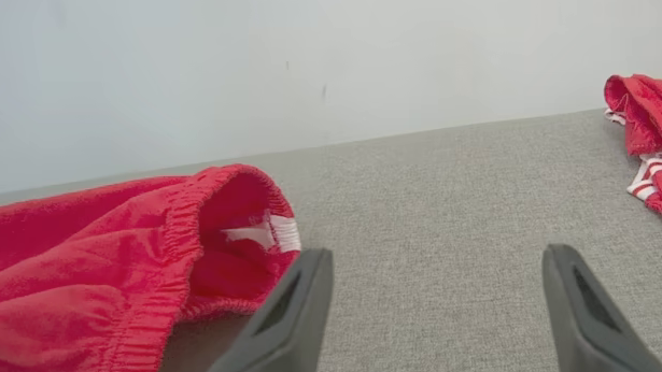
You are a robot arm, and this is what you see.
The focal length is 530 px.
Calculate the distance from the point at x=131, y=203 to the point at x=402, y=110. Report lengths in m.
0.435 m
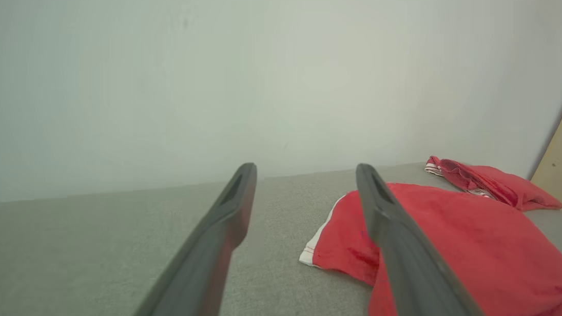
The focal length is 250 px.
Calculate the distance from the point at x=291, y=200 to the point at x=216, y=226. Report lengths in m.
0.300 m
